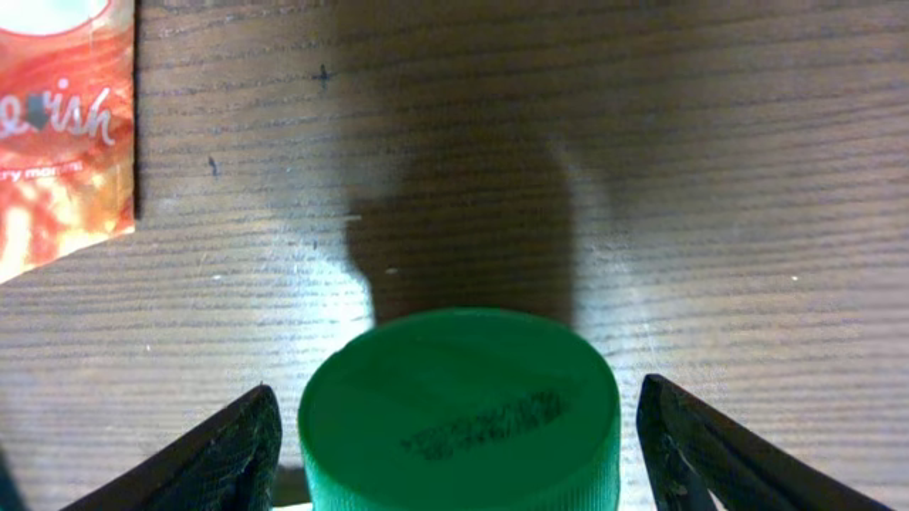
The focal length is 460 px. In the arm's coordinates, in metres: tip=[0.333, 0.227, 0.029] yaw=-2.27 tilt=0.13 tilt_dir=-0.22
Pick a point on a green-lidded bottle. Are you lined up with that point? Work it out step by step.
Green-lidded bottle: pixel (459, 406)
Spot straight below the gripper: (458, 332)
Gap right in the picture ≈ 0.002 m
Gap up in the picture ≈ 0.011 m, after correcting for the viewing angle (in raw pixels, the point is below the landing spot)
Picture right, in the arm's axes = (cos(yaw), sin(yaw)) = (cos(-2.27), sin(-2.27)) = (-0.644, -0.765)
Picture up, in the arm's axes = (-sin(yaw), cos(yaw)) = (0.765, -0.644)
Move = gap right × picture right + gap up × picture up = 0.002 × (-0.644, -0.765) + 0.011 × (0.765, -0.644) = (0.007, -0.009) m
New position = tip + move = (0.333, 0.227) + (0.007, -0.009) = (0.340, 0.218) m
Distance to move = √(0.007² + (-0.009)²) = 0.011 m
Lined up (within 0.02 m)? 0.011 < 0.02, so yes
